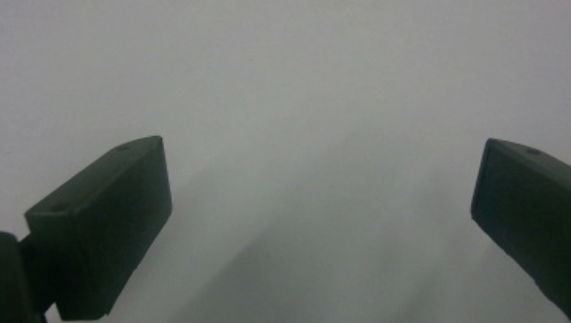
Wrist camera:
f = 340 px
Say which is nearer to the lens: the point at <258, 16> or the point at <470, 255>. Tell me briefly.
The nearer one is the point at <470, 255>.
Please report the distance between the lens and the point at <523, 128>. Tell me briefly.
That's 14.3 cm.
distance camera the point at <389, 117>
Tell me briefly.
Its depth is about 15.4 cm.
The point at <451, 228> or the point at <311, 117>: which one is nearer the camera? Tell me briefly.
The point at <451, 228>, it seems.
What's the straight distance from the point at <523, 128> over to the point at <389, 117>? Tell me briefly.
That's roughly 5.8 cm.
Tell me the distance between the camera and the point at <401, 164>. Tell me briefly.
It's about 14.0 cm away.
Taking depth into account, what's the distance between the point at <451, 228> and the point at <258, 16>? Tell me briefly.
roughly 16.0 cm
